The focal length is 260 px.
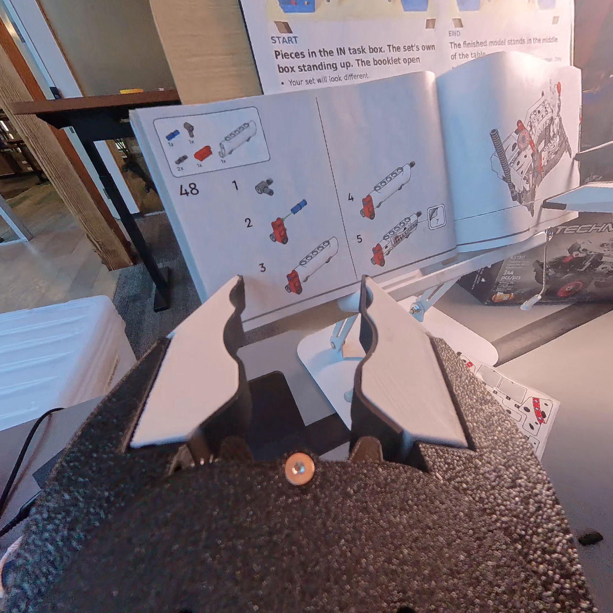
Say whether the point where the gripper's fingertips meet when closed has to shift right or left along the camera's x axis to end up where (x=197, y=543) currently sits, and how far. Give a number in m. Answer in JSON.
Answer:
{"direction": "left", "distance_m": 0.018}

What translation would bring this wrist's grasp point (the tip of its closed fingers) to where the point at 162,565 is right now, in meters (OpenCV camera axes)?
(-0.022, 0.055, -0.112)

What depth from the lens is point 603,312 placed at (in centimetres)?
37.1

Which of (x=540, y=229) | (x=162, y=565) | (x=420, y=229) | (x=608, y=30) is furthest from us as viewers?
(x=608, y=30)

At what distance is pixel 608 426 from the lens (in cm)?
25.4

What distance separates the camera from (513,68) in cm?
17.9

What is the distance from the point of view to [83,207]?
175.5 centimetres

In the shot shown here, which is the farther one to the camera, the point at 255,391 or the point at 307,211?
the point at 255,391

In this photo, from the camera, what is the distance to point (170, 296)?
67.96 inches

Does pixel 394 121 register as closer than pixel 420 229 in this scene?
Yes

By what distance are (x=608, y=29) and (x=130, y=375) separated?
0.618 meters

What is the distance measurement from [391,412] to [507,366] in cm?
33.9

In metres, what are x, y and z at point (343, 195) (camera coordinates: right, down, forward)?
(0.023, -0.072, 0.165)

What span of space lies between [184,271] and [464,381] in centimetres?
215.1

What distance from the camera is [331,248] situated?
0.556 feet

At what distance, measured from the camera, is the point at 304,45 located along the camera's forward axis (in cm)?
14.9

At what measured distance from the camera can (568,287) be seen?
370mm

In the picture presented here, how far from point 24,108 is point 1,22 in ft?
3.509

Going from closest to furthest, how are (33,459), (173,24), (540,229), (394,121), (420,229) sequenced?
(173,24), (394,121), (420,229), (540,229), (33,459)

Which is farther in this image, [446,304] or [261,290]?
[446,304]

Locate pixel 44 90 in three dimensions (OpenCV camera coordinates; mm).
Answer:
(-2316, -1912, 2276)

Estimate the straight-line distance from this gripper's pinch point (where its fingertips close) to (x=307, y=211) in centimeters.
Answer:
4.6

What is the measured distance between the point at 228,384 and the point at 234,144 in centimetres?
13.2

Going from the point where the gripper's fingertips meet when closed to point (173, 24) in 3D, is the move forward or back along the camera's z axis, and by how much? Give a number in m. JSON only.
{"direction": "back", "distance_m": 0.022}

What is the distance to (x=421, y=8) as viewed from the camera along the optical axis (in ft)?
0.558

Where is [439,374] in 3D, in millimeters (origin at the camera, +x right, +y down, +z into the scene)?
(40, 21, 78)

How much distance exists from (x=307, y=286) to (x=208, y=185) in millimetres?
81
